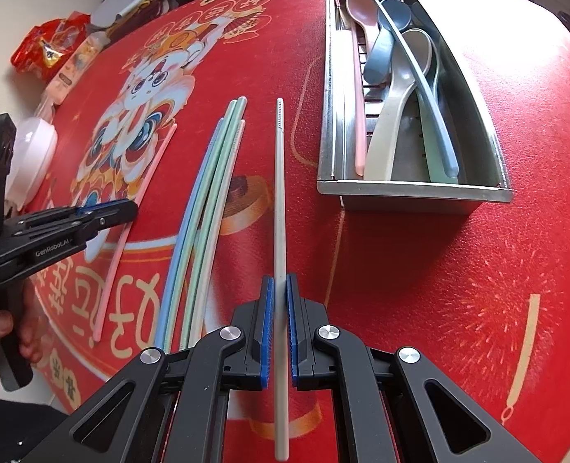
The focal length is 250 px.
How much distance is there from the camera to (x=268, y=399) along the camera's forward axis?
12.9 centimetres

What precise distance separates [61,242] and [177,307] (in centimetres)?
9.3

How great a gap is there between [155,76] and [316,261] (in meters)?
0.337

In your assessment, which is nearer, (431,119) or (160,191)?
(431,119)

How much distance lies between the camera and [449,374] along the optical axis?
102 mm

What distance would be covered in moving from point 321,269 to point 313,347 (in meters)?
0.071

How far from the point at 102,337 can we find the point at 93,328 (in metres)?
0.019

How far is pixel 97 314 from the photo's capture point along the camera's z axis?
18.8 centimetres

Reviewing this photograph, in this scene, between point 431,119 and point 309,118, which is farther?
point 309,118

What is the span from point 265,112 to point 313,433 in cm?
22.9

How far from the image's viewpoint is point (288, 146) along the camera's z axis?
173 millimetres

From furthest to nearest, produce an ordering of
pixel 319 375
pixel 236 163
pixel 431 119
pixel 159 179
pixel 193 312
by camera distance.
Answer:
pixel 159 179 > pixel 236 163 > pixel 193 312 > pixel 431 119 > pixel 319 375

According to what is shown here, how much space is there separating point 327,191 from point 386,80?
0.121 metres

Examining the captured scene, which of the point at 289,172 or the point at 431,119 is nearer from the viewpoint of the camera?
the point at 431,119

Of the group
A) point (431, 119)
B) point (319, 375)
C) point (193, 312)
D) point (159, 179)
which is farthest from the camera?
point (159, 179)

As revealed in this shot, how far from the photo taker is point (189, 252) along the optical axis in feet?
0.555

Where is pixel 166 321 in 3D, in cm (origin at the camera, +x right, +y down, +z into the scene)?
(-8.3, 6.4, 15.9)

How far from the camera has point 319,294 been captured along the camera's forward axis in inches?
5.47

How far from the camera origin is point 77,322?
197mm

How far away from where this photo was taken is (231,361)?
0.069 meters

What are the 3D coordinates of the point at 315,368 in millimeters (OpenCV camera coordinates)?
(9, 40, 67)

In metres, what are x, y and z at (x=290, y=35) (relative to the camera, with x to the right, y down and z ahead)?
(0.007, -0.212, 0.216)

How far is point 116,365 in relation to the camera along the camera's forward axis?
0.167 meters
